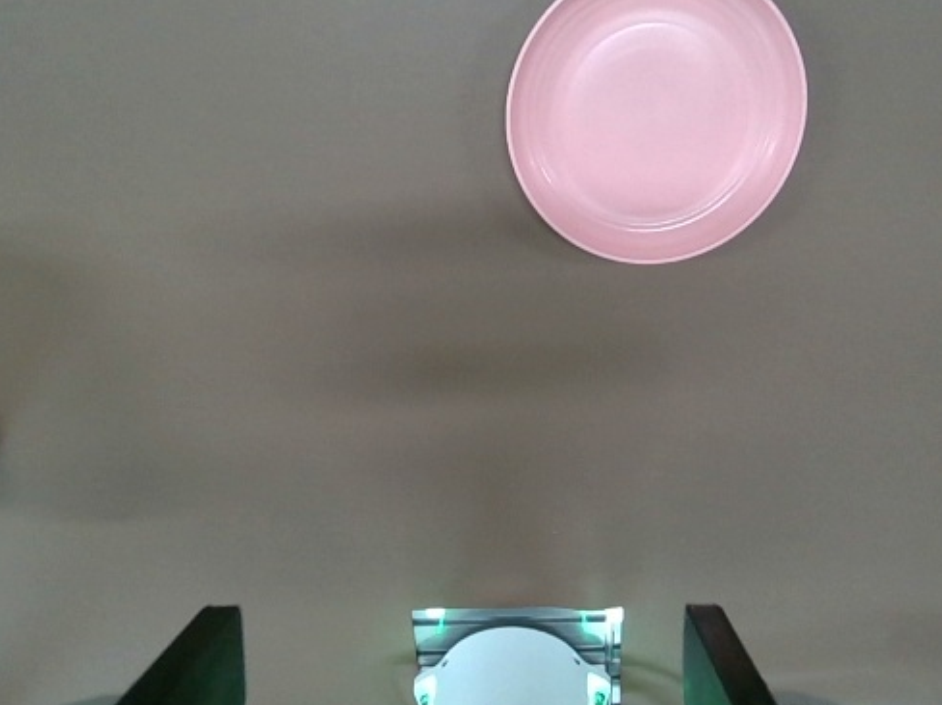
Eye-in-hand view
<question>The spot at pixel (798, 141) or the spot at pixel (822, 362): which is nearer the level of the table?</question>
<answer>The spot at pixel (822, 362)</answer>
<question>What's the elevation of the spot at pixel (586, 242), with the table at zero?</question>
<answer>Around 0.8 inches</answer>
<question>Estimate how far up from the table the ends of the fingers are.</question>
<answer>Around 16.0 inches</answer>
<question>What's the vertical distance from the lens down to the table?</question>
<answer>Around 21.0 inches</answer>
